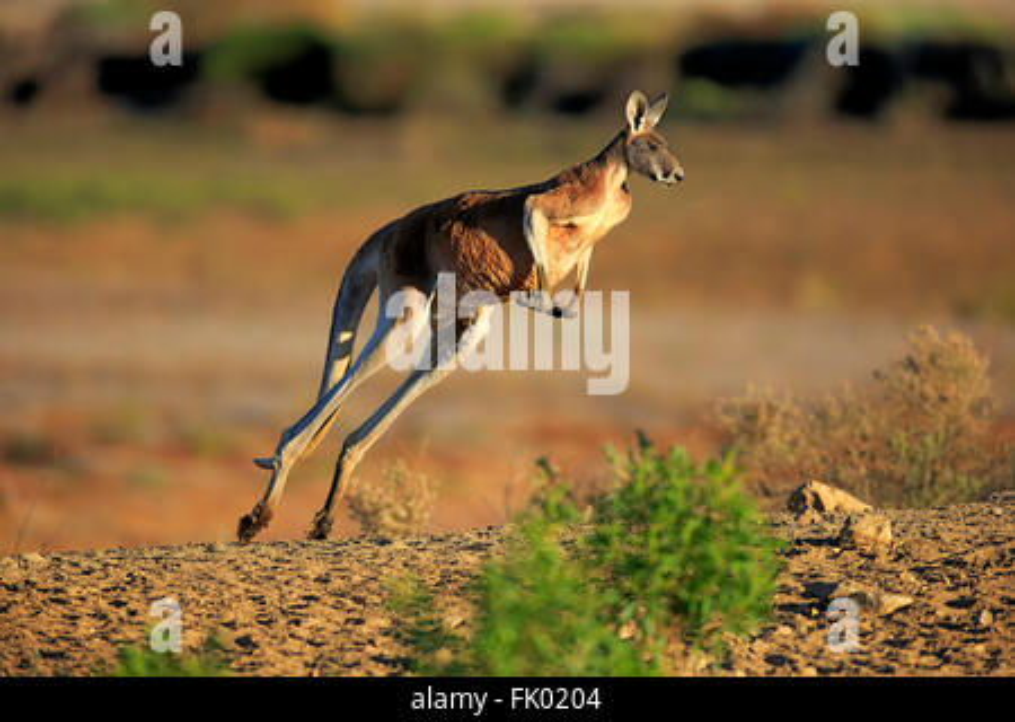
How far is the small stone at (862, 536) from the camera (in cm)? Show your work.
Edges: (839, 534), (893, 534)
Physical size ≈ 26.2 cm
Size in the image = 893 - 839 = 54 px
Focal length ≈ 3220 px
Distance from the camera = focal length · physical size / size in the image = 3220 · 26.2 / 54 = 1562.3 cm
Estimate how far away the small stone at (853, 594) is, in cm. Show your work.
Edges: (831, 591), (878, 600)
Physical size ≈ 20.7 cm
Size in the image = √((878 - 831)² + (600 - 591)²) = 48 px
Distance from the camera = focal length · physical size / size in the image = 3220 · 20.7 / 48 = 1388.6 cm
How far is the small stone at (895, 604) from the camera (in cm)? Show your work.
Edges: (879, 601), (914, 601)
Physical size ≈ 15.0 cm
Size in the image = 914 - 879 = 35 px
Distance from the camera = focal length · physical size / size in the image = 3220 · 15.0 / 35 = 1380.0 cm
